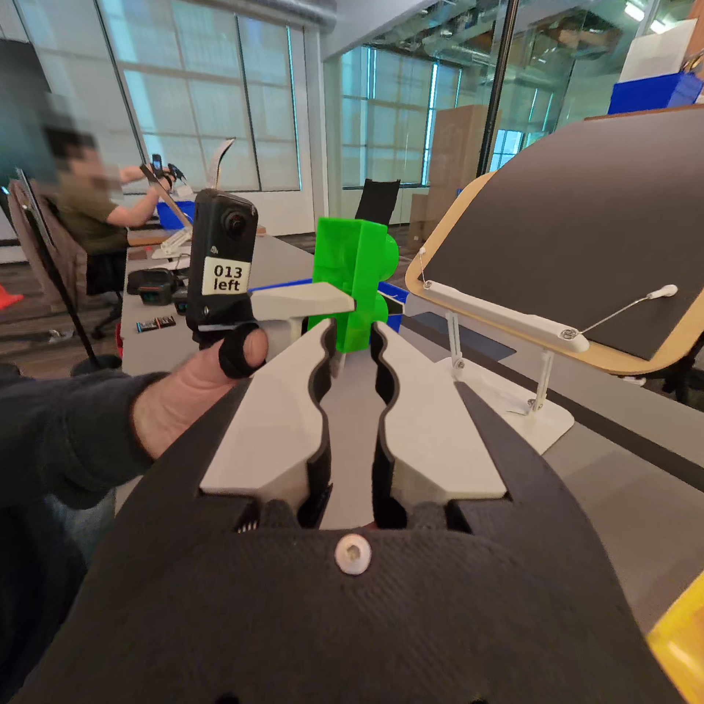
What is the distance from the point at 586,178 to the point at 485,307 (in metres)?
0.216

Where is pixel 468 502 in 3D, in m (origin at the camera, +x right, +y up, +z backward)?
(0.024, -0.031, -0.062)

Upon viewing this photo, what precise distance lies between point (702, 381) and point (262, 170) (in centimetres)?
545.3

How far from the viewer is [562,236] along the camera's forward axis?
357mm

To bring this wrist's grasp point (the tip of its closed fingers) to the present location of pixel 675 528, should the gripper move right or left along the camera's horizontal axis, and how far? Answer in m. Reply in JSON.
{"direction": "right", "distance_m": 0.334}

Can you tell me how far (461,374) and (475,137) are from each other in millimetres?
3815

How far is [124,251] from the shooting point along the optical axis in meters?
1.917

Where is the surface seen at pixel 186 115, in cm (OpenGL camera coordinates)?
(-222.9, 318.6, -397.7)

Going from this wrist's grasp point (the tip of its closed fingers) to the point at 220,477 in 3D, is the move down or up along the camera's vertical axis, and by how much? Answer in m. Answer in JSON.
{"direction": "down", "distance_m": 0.043}

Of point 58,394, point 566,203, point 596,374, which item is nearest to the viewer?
point 58,394

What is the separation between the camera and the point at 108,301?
8.830 feet

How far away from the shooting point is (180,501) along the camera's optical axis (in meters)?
0.061

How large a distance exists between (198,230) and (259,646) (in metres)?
0.247

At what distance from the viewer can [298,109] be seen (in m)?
4.582

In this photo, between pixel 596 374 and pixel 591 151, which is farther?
pixel 596 374

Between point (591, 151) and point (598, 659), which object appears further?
point (591, 151)

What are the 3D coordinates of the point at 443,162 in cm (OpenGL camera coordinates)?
(112.5, 232.9, -363.3)

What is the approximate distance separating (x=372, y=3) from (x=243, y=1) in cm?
146.3

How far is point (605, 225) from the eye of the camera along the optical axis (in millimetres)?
335

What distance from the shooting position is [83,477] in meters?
0.236

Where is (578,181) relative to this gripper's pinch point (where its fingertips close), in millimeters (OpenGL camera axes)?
(291, 205, -228)

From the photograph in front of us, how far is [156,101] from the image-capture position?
12.364 ft

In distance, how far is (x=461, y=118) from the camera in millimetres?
3289

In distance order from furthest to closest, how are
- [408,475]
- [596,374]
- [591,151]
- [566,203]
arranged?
1. [596,374]
2. [591,151]
3. [566,203]
4. [408,475]

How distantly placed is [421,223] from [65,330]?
4.076 m

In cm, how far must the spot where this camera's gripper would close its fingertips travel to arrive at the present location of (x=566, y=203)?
39.1

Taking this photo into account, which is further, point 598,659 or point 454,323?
point 454,323
